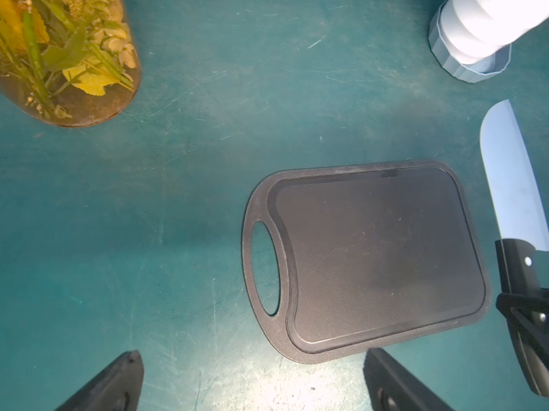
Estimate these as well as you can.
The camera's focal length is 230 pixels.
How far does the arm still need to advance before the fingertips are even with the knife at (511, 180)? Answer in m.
0.145 m or so.
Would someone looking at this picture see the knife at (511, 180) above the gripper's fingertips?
Yes.
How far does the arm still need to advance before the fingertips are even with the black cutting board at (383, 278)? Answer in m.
0.149 m or so.
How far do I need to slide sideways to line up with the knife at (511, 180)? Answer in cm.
About 24.1 cm to the right.
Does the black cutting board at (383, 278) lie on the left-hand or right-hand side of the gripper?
Right, I think.
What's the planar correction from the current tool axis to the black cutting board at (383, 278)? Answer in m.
Move 0.151 m to the right and 0.096 m down.
